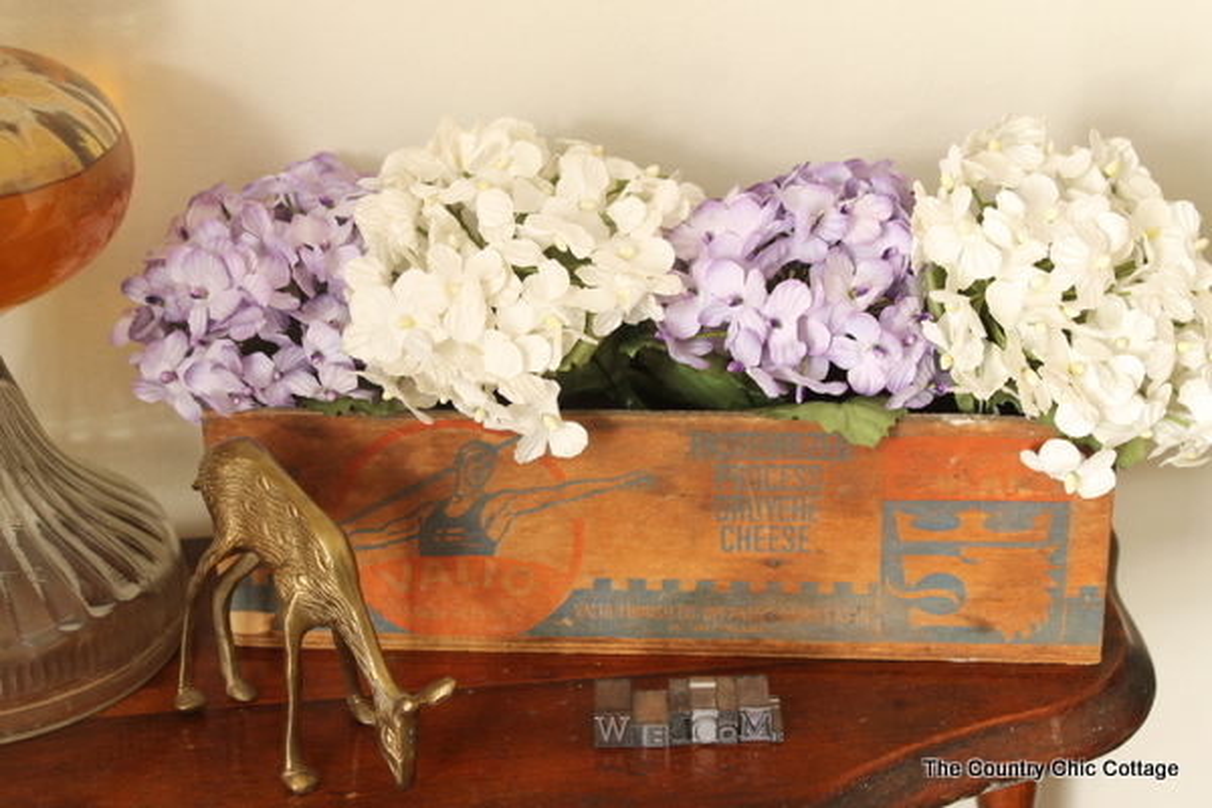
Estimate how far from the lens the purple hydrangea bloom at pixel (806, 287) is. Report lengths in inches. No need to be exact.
Approx. 25 in.
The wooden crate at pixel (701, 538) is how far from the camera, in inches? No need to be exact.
Approx. 26 in.
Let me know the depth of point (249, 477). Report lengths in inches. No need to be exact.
Approx. 24 in.
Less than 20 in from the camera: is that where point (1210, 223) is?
No.
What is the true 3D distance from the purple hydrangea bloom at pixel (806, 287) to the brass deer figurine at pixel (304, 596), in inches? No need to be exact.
Approx. 7 in.
